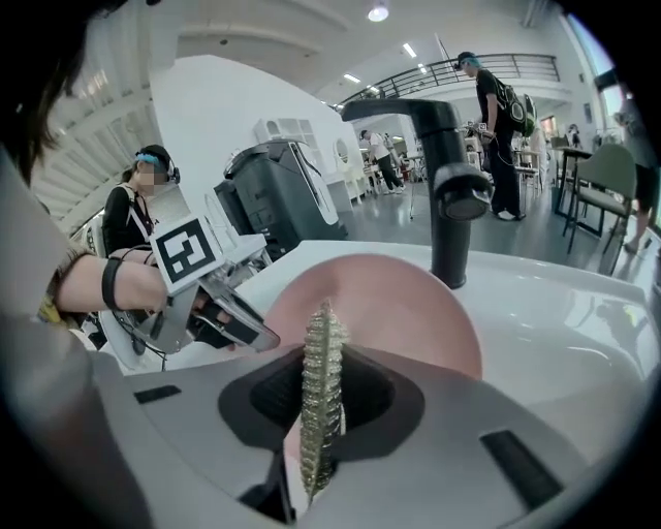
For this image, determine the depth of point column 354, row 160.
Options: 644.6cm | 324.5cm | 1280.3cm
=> 324.5cm
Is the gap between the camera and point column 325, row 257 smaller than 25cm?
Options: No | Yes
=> No
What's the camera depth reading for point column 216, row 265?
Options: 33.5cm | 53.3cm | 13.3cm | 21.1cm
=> 13.3cm
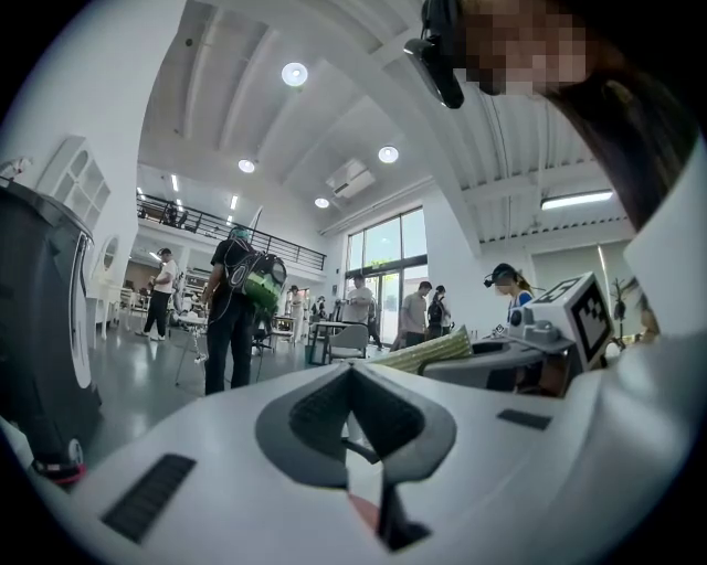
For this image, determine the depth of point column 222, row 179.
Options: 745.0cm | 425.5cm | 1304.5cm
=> 425.5cm
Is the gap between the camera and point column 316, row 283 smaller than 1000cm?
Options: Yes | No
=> Yes
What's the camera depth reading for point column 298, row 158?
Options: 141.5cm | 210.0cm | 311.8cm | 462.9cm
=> 462.9cm
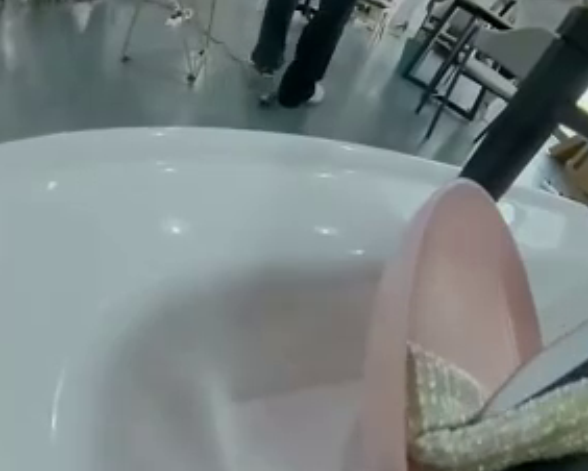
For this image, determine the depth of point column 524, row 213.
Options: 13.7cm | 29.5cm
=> 29.5cm
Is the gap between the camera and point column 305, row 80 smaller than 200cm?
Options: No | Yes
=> Yes
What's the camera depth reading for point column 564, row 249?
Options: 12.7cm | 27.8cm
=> 27.8cm
